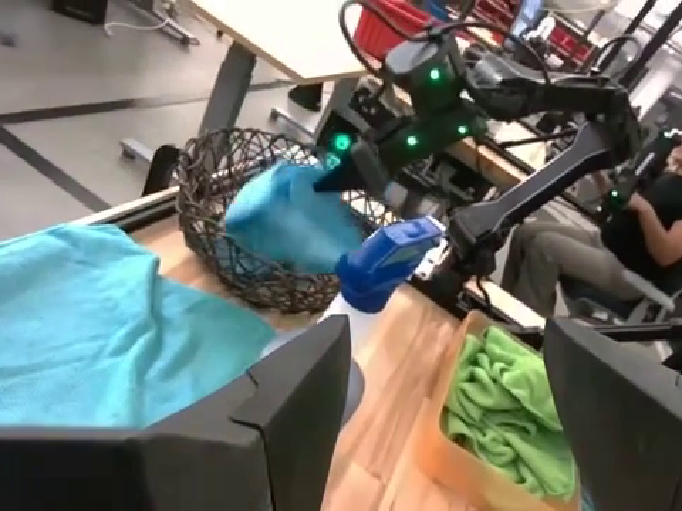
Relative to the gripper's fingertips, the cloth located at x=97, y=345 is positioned 302 mm to the left, 164 mm down and 273 mm forward.
